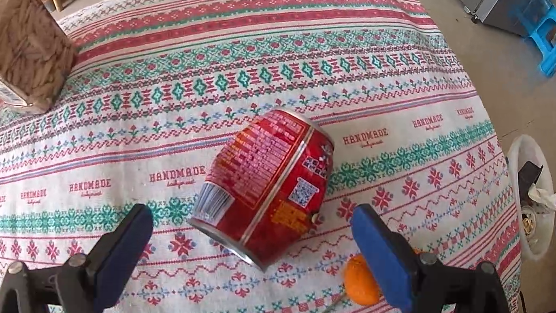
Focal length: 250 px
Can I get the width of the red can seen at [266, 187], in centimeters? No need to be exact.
I'd put it at 6 centimeters.
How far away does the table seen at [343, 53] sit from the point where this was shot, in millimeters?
It's about 203 millimeters away.
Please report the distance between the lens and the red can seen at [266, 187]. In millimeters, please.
Somewhere near 128 millimeters.
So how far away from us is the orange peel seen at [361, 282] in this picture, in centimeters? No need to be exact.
I'd estimate 11 centimeters.
